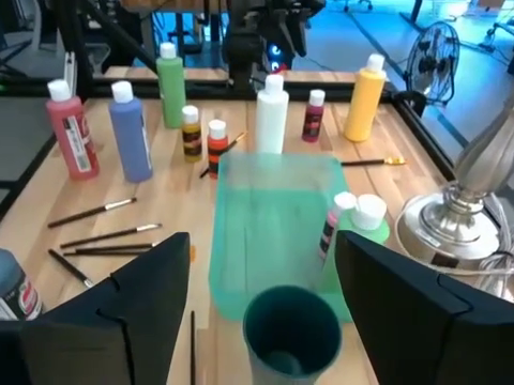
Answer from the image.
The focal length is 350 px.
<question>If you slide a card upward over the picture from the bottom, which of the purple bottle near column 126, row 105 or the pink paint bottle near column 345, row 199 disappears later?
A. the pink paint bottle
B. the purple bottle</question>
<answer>B</answer>
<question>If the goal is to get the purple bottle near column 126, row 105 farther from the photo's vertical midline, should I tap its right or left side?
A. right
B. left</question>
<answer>A</answer>
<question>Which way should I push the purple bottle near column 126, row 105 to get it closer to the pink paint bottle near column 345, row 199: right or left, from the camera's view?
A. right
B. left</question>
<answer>A</answer>
